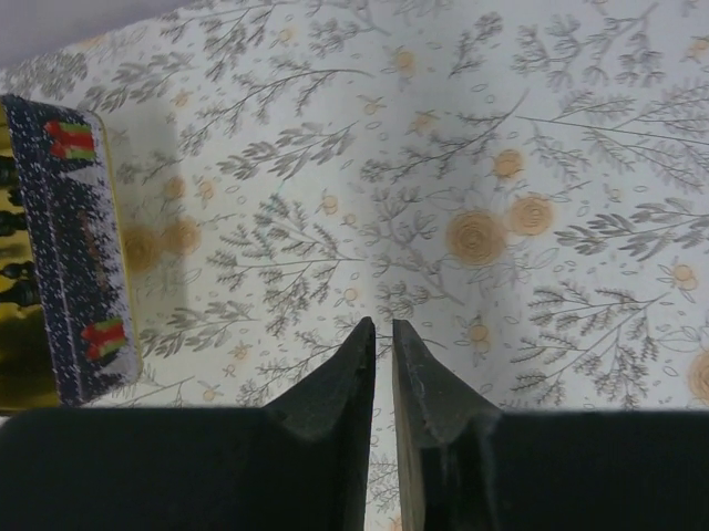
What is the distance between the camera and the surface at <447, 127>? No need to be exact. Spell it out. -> Thirteen inches.
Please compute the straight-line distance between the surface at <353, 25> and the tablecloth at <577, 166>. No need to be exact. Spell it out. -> Eight inches.
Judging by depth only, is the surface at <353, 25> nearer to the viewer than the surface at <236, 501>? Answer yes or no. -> No.
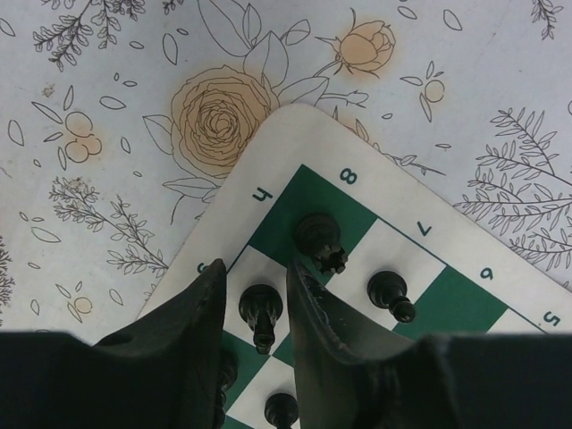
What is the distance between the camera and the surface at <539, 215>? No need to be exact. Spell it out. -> Six inches.
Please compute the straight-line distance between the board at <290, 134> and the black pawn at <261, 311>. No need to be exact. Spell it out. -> Three inches.
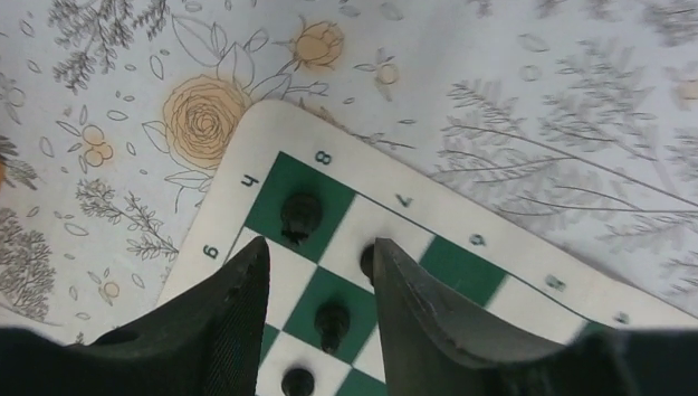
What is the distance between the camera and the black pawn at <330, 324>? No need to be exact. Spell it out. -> Eight inches.
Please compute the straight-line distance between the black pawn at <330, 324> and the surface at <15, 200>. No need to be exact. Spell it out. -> Six inches.
